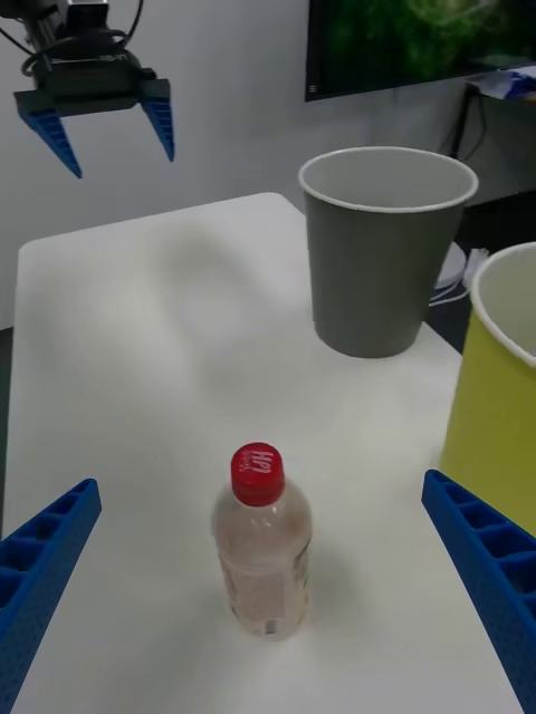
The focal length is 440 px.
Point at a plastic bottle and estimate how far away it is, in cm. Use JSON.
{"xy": [262, 540], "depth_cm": 26.2}
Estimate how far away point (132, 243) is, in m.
0.919
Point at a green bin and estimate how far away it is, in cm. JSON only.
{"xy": [498, 403], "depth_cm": 31.8}
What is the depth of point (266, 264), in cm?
83.1
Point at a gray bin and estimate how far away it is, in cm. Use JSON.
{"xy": [380, 267], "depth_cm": 50.7}
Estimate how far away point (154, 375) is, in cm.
61.4
